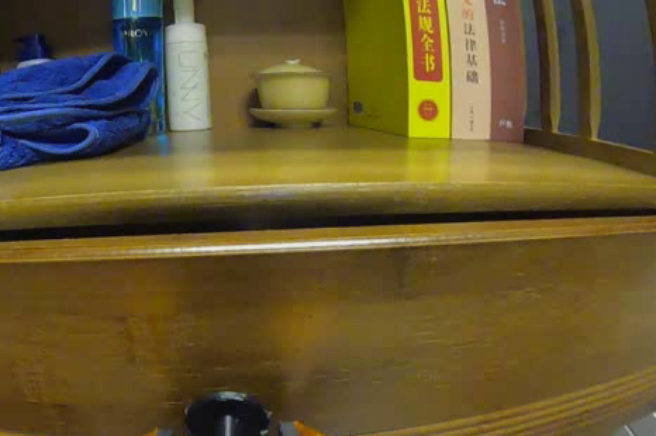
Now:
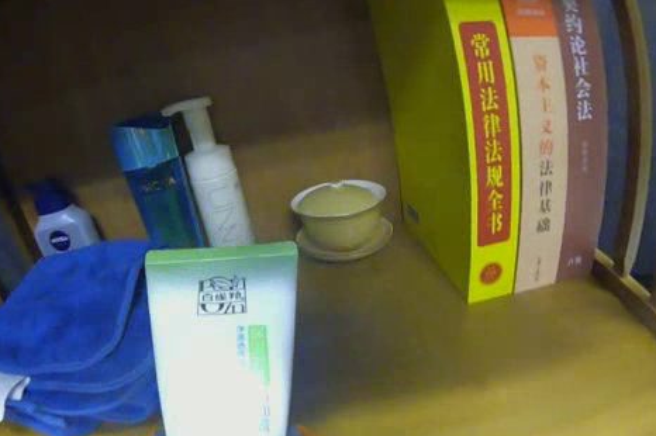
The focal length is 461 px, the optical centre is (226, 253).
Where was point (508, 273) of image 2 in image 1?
[445, 114]
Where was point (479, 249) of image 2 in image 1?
[416, 84]
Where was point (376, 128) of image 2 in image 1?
[332, 37]
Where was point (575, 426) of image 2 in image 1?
[535, 168]
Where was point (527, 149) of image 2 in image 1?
[452, 13]
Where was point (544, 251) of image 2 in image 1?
[475, 101]
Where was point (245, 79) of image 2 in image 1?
out of view
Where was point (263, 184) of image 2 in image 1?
[228, 66]
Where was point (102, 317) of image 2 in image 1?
[69, 76]
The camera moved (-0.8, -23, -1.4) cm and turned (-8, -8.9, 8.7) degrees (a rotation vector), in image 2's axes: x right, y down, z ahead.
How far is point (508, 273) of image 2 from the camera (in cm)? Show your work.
In image 1: (445, 114)
Lens distortion: too large to triangulate
Estimated depth ≈ 30.9 cm
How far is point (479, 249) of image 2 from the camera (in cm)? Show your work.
In image 1: (416, 84)
Lens distortion: too large to triangulate
Estimated depth ≈ 30.2 cm
